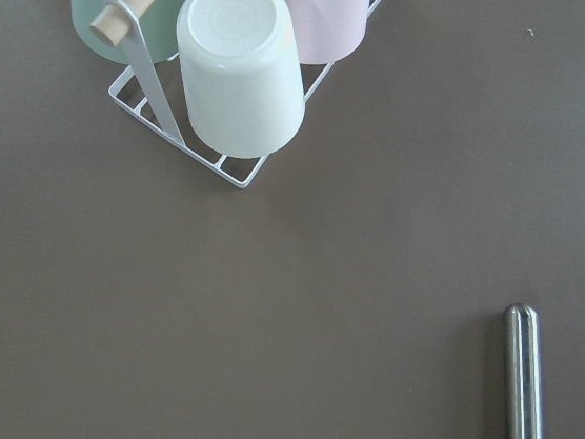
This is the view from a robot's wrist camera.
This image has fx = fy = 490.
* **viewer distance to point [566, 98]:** 43 centimeters
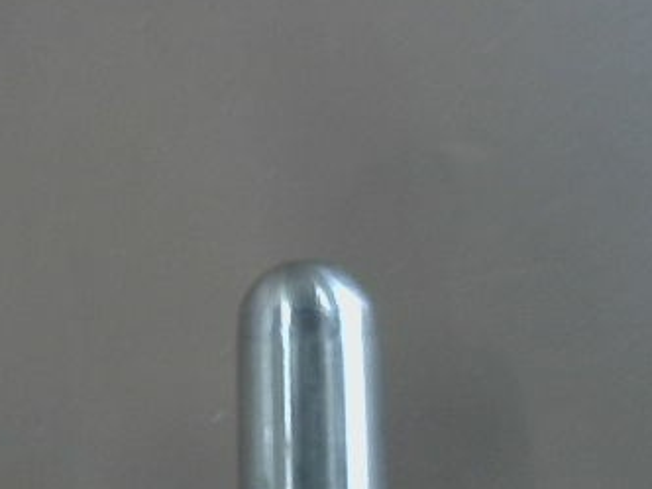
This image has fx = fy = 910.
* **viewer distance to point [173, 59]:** 19 centimeters
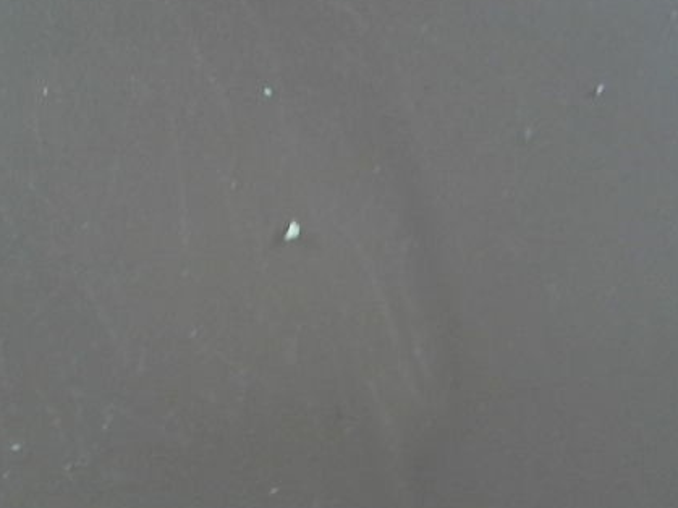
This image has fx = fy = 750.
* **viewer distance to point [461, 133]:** 18 centimeters
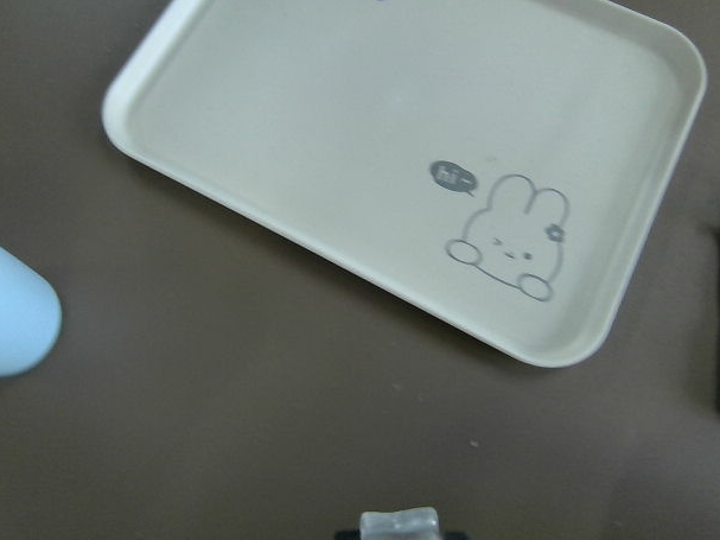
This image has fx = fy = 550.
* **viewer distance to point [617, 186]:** 31 centimeters
